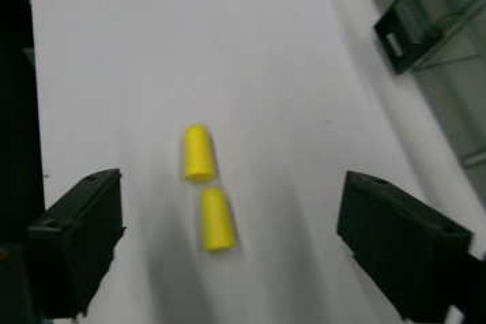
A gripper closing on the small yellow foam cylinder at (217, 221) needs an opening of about 0.01 metres.
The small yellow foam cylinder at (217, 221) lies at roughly 0.11 metres from the camera.
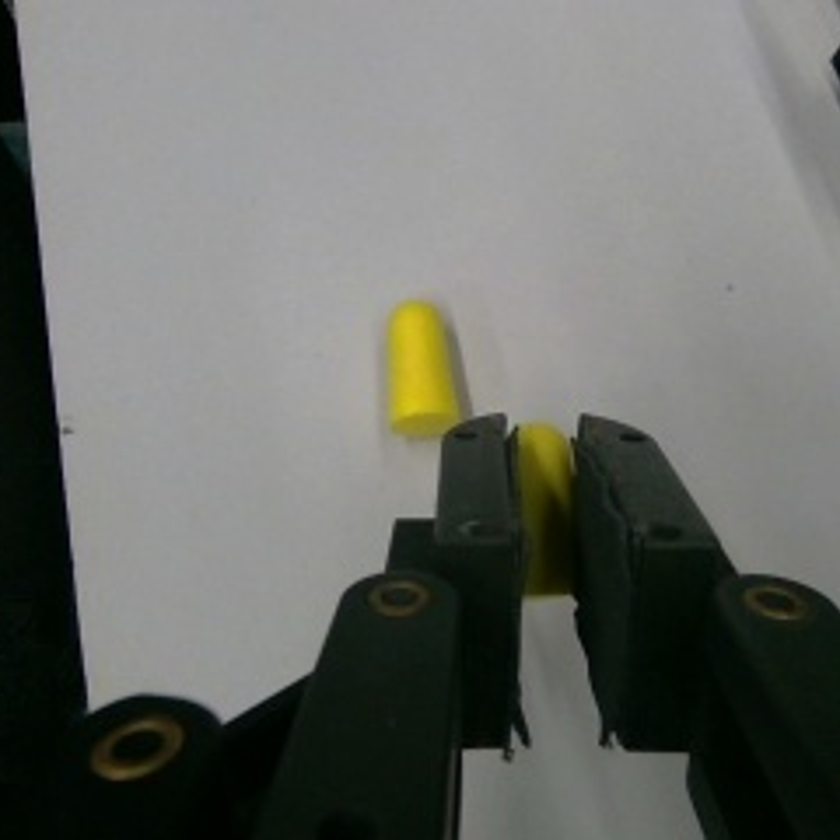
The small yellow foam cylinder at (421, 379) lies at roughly 0.13 metres from the camera.
